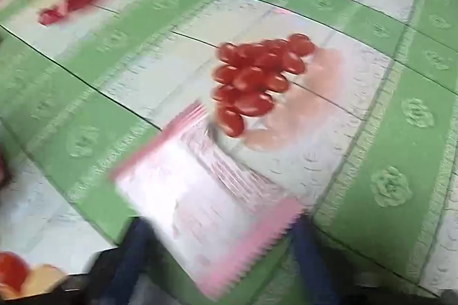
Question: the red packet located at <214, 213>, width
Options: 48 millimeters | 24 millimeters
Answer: 48 millimeters

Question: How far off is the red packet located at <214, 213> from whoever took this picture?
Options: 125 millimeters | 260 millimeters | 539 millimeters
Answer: 125 millimeters

